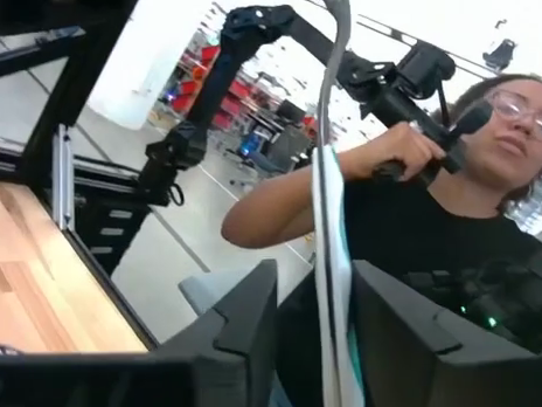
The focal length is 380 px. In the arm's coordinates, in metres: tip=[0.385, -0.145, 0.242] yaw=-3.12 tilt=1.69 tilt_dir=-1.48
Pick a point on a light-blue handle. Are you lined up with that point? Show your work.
Light-blue handle: pixel (344, 292)
Going straight down, the gripper lands at: (315, 275)
Gap right in the image ≈ 0.006 m
Gap up in the image ≈ -0.011 m
Image right, in the arm's axes = (cos(yaw), sin(yaw)) = (cos(-3.12), sin(-3.12)) = (-1.000, -0.022)
Image up, in the arm's axes = (-sin(yaw), cos(yaw)) = (0.022, -1.000)
Move = gap right * image right + gap up * image up = 0.006 * (-1.000, -0.022) + (-0.011) * (0.022, -1.000) = (-0.006, 0.011) m
New position = tip + move = (0.385, -0.145) + (-0.006, 0.011) = (0.379, -0.134) m
Length of the move = sqrt((-0.006)^2 + 0.011^2) = 0.013 m
Lined up (within 0.02 m)? 0.013 < 0.02, so yes
